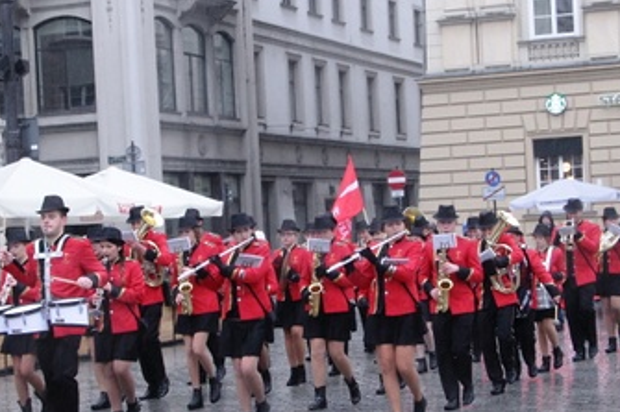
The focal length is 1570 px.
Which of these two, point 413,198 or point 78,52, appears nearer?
point 78,52

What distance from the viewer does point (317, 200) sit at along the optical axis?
179ft

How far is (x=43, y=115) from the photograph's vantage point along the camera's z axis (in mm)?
43312

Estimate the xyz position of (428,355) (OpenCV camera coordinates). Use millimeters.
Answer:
(1474, 1866, 19484)

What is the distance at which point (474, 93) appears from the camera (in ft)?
128

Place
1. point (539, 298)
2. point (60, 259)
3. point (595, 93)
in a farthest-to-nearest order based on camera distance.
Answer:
point (595, 93) → point (539, 298) → point (60, 259)

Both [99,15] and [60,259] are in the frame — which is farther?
[99,15]

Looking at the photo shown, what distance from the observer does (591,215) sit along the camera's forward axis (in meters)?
37.7

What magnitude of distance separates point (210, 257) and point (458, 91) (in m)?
25.0

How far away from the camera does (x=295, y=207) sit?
52.6m

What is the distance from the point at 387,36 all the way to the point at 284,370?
1709 inches

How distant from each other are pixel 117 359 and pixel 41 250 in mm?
1866

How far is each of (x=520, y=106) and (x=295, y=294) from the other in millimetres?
23265

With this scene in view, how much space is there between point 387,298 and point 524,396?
301 centimetres

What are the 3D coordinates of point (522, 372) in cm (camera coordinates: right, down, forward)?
(248, 194, 1826)

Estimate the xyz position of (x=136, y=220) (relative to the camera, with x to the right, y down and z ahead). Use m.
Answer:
(-1.84, 0.16, 16.63)

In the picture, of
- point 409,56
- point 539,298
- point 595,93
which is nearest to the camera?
point 539,298

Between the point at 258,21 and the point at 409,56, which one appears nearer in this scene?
the point at 258,21

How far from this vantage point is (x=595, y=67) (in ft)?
125

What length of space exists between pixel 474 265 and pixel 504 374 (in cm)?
268

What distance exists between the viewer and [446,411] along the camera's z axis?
14.5 meters

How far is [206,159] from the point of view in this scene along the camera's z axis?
45.8 meters

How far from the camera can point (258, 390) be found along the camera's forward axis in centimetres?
1376
